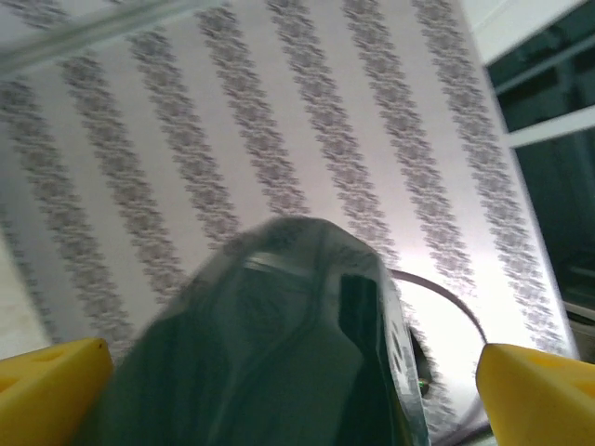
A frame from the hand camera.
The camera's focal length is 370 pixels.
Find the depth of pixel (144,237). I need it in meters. Around 0.696 meters.
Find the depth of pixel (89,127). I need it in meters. Around 0.679 meters.
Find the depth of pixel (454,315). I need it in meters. Around 0.751 meters.
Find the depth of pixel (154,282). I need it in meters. Around 0.701 meters.
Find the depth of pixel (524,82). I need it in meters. Around 2.397 meters.
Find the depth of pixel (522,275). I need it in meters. Around 0.753 meters.
